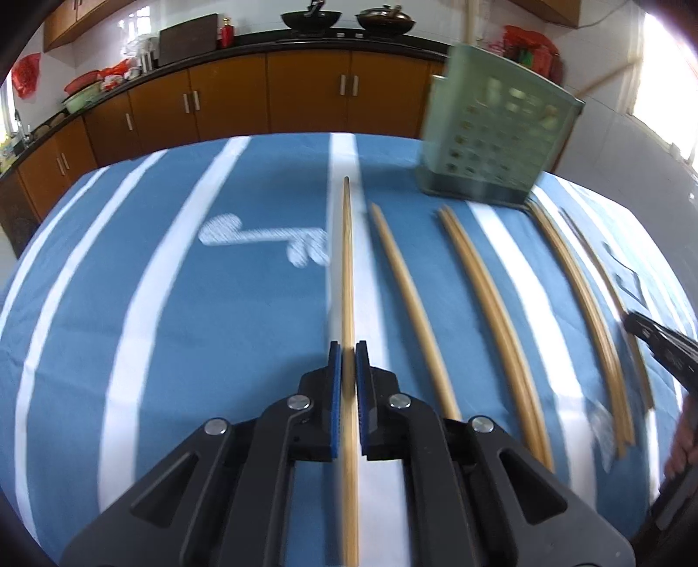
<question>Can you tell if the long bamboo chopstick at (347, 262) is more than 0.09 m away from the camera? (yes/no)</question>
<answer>Yes.</answer>
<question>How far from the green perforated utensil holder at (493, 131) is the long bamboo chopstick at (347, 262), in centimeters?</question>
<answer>16.8 cm.</answer>
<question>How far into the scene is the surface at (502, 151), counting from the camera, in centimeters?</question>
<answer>19.0 cm.</answer>
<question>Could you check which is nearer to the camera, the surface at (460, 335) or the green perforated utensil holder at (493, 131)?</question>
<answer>The surface at (460, 335).</answer>
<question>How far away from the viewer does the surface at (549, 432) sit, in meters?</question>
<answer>0.104 m.</answer>
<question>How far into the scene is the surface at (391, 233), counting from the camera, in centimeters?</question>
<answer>19.3 cm.</answer>
